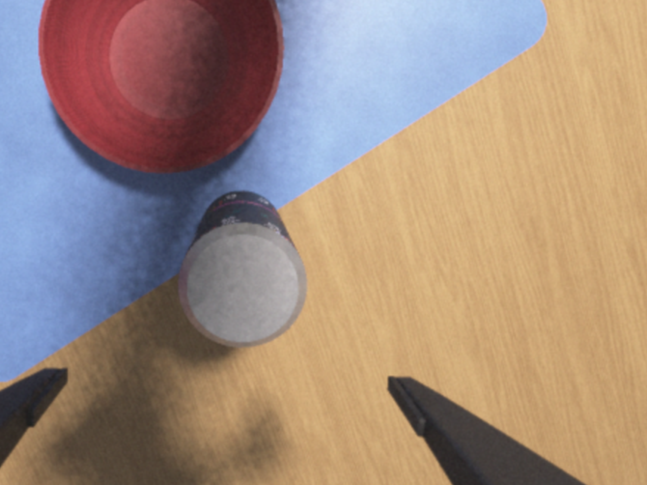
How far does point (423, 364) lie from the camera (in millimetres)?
382

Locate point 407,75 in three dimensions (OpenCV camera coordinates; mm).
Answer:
(50, -103, 340)

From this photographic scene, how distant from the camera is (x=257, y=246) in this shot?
8.29 inches

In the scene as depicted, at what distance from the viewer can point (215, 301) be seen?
212 mm

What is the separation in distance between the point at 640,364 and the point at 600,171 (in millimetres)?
138

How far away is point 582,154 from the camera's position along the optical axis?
0.369 m

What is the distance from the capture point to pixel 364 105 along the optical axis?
1.114ft

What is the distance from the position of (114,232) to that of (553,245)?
0.942ft

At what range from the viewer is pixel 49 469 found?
35.6cm

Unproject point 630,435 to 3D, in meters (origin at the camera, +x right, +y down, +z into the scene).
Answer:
(0.209, 0.134, 0.416)

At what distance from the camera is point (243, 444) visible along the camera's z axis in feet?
1.228

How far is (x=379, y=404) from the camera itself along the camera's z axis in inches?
15.10
